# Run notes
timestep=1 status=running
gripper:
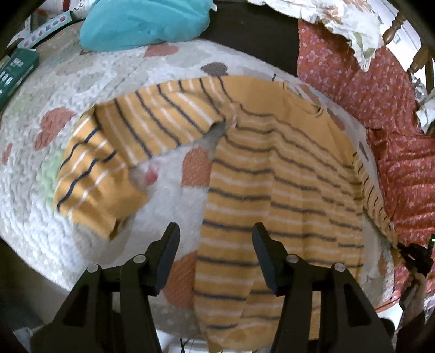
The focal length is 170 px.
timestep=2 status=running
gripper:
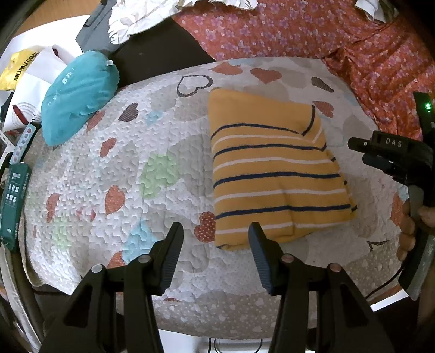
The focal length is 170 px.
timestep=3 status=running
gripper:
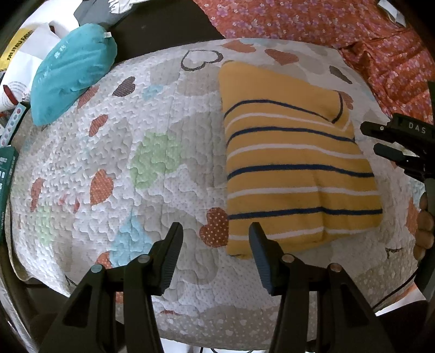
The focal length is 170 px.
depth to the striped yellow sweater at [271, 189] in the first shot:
0.212 meters
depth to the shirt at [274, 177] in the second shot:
0.195 meters
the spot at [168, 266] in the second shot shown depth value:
0.078 meters
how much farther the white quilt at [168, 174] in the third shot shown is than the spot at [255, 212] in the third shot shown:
0.071 meters
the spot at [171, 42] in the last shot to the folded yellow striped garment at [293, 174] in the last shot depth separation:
0.238 meters
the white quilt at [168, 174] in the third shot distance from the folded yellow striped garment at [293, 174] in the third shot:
0.153 meters
